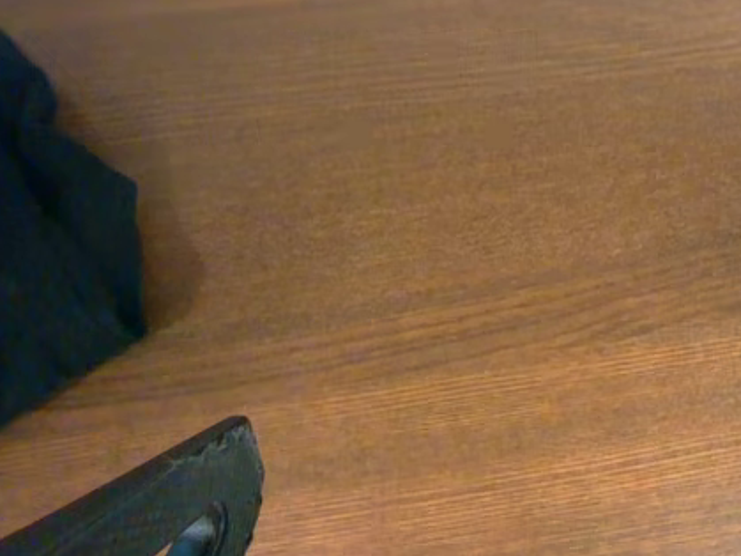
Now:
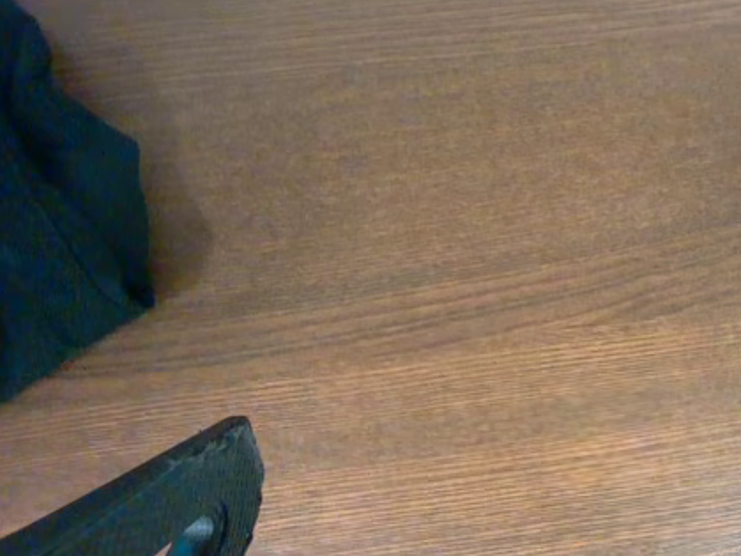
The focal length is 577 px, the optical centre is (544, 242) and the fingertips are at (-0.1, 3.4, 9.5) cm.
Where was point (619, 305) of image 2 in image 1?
[594, 327]
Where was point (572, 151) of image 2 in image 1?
[548, 185]
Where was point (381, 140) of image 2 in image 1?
[366, 178]
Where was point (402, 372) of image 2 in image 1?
[386, 395]
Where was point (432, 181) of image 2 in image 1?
[415, 215]
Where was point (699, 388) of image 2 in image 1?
[672, 405]
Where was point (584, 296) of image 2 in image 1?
[561, 319]
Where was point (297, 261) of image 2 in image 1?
[286, 291]
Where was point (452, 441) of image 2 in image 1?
[435, 461]
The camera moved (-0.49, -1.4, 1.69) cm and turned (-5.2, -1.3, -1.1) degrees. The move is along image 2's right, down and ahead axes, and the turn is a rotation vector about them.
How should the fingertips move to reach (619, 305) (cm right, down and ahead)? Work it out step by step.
Same point in image 1: (594, 327)
Lens distortion: small
Corrected for the turn = (594, 327) rotated by (5.2, 1.3, 1.1) degrees = (606, 275)
Shift in y = 275 - 305 = -30 px
Pixels from centre = 275 - 242 = 33 px
Depth = (focal length * move down - pixels from centre * move ahead) / shift = (577 * (-1.4) - 33 * 1.69) / (-30) = (-807.8 - 55.77) / (-30) = -863.57 / (-30) = 28.8 cm
Right of the camera = (x - centre x) * depth / focal length = (619 - 544) * 28.8 / 577 = 3.7 cm
Down from the camera = (y - centre y) * depth / focal length = (305 - 242) * 28.8 / 577 = 3.1 cm
From the fingertips = (right, down, depth) - fingertips = (3.7, 3.1, 28.8) - (-0.1, 3.4, 9.5) = (3.8, -0.3, 19.3) cm
Would the fingertips close on that exact spot? no
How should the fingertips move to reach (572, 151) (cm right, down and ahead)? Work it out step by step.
Same point in image 1: (548, 185)
Lens distortion: small
Corrected for the turn = (548, 185) rotated by (5.2, 1.3, 1.1) degrees = (563, 132)
Shift in y = 132 - 151 = -19 px
Pixels from centre = 132 - 242 = -110 px
Depth = (focal length * move down - pixels from centre * move ahead) / shift = (577 * (-1.4) - (-110) * 1.69) / (-19) = (-807.8 - (-185.9)) / (-19) = -621.9 / (-19) = 32.7 cm
Right of the camera = (x - centre x) * depth / focal length = (572 - 544) * 32.7 / 577 = 1.6 cm
Down from the camera = (y - centre y) * depth / focal length = (151 - 242) * 32.7 / 577 = -5.2 cm
From the fingertips = (right, down, depth) - fingertips = (1.6, -5.2, 32.7) - (-0.1, 3.4, 9.5) = (1.7, -8.6, 23.2) cm
Would the fingertips close on that exact spot? no
